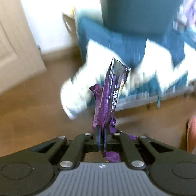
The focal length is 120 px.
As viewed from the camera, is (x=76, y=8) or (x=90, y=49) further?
(x=76, y=8)

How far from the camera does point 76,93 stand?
293mm

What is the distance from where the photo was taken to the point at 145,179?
45 mm

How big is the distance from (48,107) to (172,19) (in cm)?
65.0

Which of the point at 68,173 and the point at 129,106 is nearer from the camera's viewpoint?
the point at 68,173

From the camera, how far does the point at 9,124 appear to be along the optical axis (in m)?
0.555

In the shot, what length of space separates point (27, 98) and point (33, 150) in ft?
2.205

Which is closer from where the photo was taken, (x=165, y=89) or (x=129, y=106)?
(x=165, y=89)

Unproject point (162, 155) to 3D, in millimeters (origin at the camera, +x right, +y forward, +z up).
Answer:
(39, 62, -36)

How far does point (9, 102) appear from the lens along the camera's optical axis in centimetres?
62.3

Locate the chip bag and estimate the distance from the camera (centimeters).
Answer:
[109,94], 14.5 centimeters

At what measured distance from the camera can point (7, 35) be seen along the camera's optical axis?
0.427 metres

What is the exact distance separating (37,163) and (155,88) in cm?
41.1

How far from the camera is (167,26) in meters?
0.271

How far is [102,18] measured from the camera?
0.332 m

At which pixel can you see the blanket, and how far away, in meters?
(160, 62), 0.281 meters

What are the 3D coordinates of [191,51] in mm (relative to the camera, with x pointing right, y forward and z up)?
(286, 275, 146)

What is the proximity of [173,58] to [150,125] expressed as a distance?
38.0cm

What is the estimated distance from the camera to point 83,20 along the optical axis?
1.074ft
